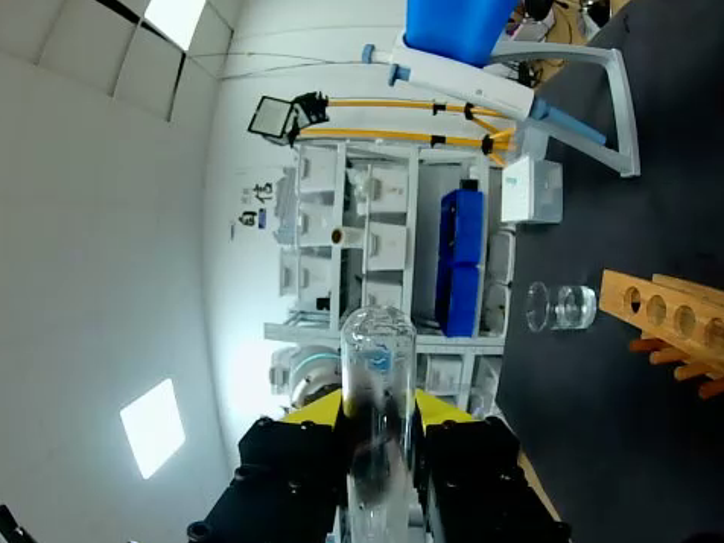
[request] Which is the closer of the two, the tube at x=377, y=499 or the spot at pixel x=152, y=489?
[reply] tube at x=377, y=499
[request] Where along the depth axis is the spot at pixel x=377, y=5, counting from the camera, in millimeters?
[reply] 2114
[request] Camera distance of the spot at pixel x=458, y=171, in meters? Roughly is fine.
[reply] 2.22
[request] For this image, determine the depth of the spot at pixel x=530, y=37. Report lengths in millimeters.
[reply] 1594
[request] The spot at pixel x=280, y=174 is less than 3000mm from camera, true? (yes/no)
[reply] yes
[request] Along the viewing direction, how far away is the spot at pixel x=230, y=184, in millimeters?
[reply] 2419
